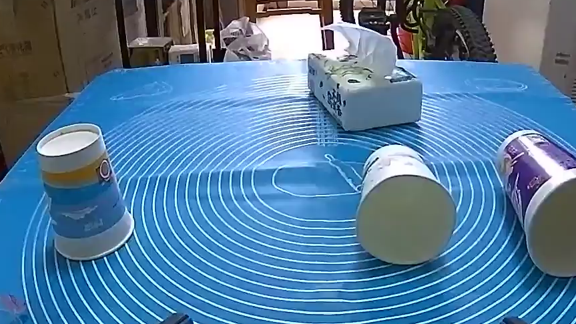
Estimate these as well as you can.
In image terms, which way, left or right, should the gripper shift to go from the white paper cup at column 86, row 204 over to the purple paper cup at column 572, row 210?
right
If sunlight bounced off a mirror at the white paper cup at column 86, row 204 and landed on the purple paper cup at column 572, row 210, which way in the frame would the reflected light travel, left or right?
right
